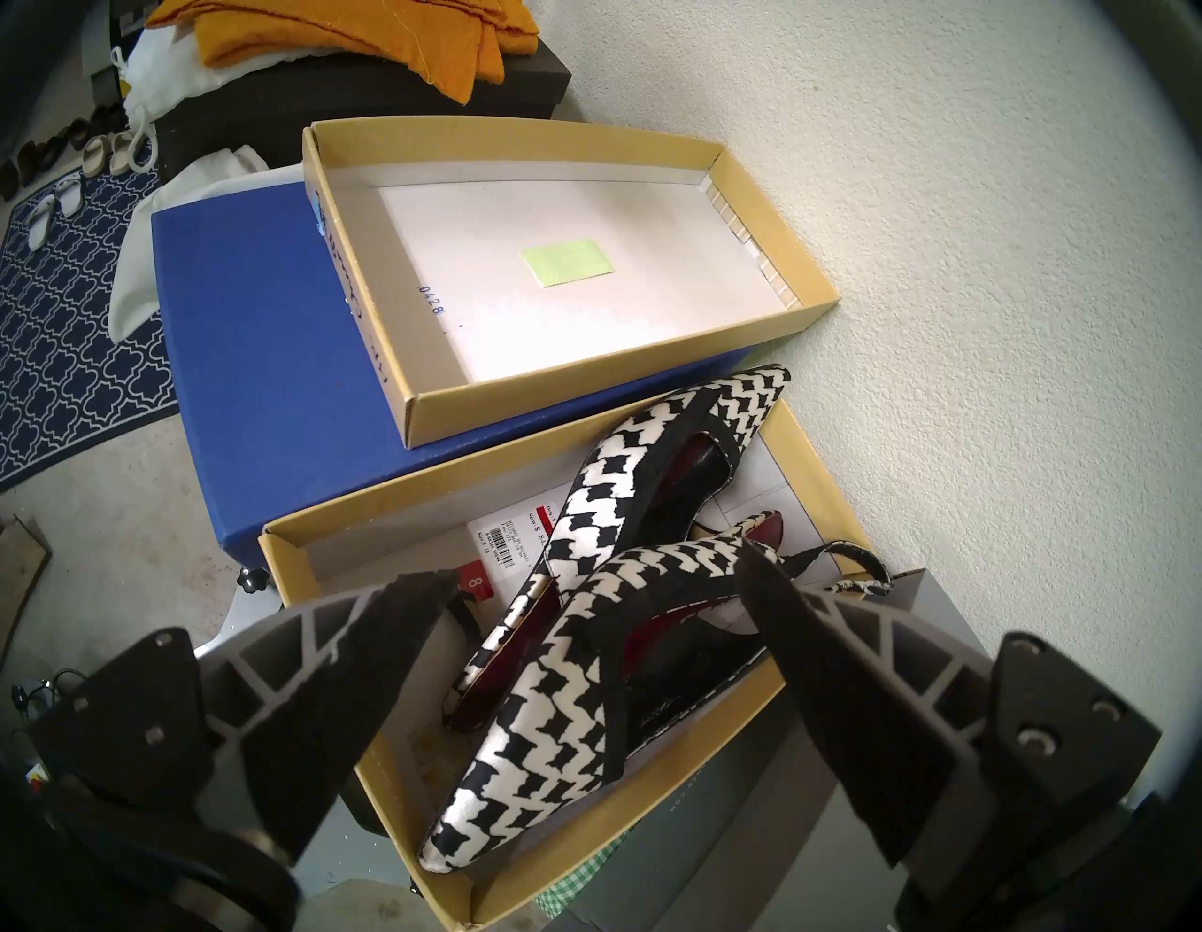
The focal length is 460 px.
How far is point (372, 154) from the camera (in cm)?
19.8
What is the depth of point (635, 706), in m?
0.205
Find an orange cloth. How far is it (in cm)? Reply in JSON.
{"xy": [448, 40], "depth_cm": 25.2}
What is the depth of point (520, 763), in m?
0.136
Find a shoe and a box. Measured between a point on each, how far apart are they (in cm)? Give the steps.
Shoe: pixel (649, 477), depth ≈ 21.0 cm
Box: pixel (432, 208), depth ≈ 22.1 cm
Offset across the image ≈ 17.4 cm
Depth offset = 22.1 − 21.0 = 1.1 cm
Straight-line distance = √(offset across the image² + depth offset²) = √(17.4² + 1.1²) = 17.4 cm
